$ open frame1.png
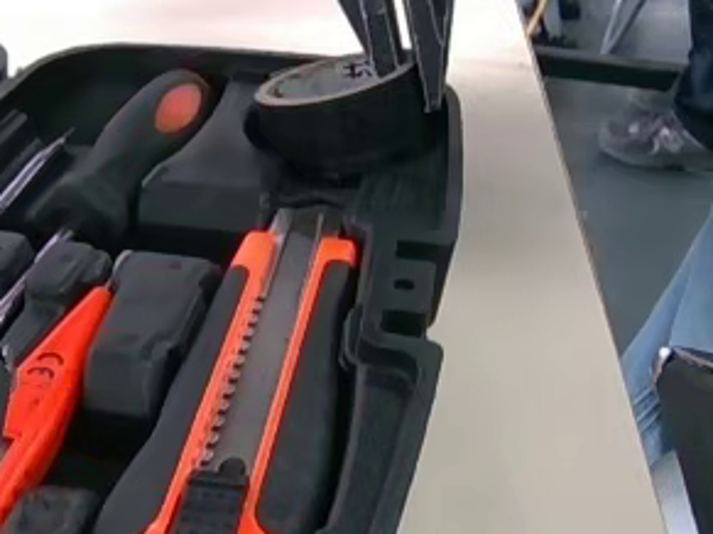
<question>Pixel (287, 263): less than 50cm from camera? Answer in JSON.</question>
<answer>{"answer": true}</answer>
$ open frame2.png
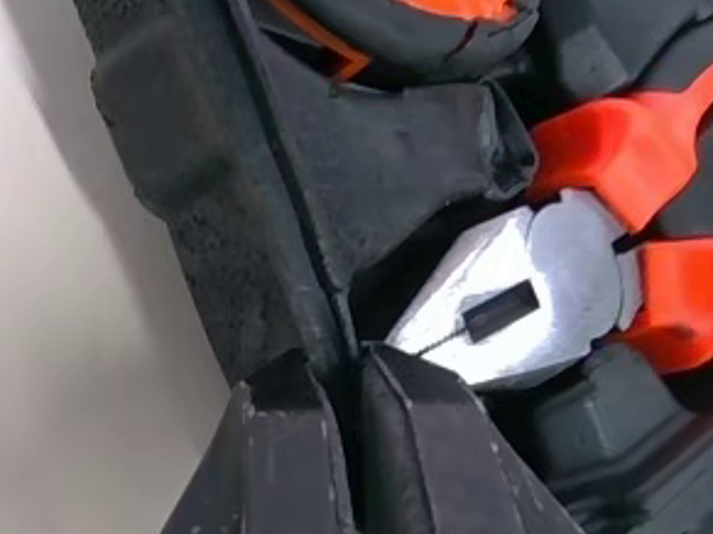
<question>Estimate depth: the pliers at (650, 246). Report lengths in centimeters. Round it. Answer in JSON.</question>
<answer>{"answer_cm": 14}</answer>
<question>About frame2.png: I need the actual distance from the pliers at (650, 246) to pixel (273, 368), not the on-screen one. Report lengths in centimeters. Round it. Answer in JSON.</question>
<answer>{"answer_cm": 7}</answer>
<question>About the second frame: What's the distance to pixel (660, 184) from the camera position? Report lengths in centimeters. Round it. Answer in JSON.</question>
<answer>{"answer_cm": 14}</answer>
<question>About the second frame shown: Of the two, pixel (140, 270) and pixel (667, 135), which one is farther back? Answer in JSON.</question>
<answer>{"answer": "pixel (667, 135)"}</answer>
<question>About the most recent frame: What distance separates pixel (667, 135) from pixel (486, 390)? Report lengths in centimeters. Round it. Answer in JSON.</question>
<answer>{"answer_cm": 5}</answer>
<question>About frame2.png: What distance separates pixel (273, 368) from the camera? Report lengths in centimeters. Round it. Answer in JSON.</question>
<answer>{"answer_cm": 9}</answer>
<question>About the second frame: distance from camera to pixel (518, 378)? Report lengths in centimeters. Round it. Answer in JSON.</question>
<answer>{"answer_cm": 12}</answer>
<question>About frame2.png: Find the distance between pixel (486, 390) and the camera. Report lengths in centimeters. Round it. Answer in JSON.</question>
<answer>{"answer_cm": 12}</answer>
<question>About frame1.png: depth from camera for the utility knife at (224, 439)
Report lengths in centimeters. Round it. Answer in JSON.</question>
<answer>{"answer_cm": 18}</answer>
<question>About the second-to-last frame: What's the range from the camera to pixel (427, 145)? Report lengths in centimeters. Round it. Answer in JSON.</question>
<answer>{"answer_cm": 28}</answer>
